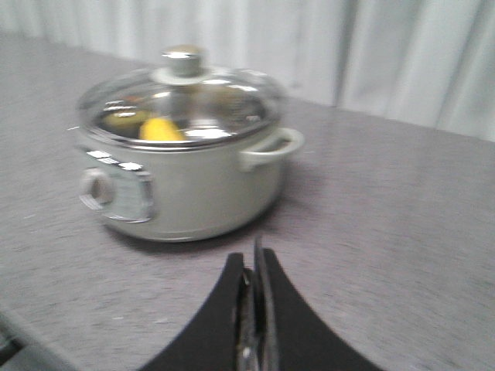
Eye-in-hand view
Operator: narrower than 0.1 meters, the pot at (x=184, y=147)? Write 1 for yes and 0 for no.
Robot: 0
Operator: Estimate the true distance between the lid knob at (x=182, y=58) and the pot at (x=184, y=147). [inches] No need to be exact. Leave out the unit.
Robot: 4
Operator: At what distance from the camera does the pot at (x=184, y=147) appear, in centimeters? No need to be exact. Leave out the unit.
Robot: 36
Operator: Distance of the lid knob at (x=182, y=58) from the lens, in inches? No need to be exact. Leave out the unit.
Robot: 16
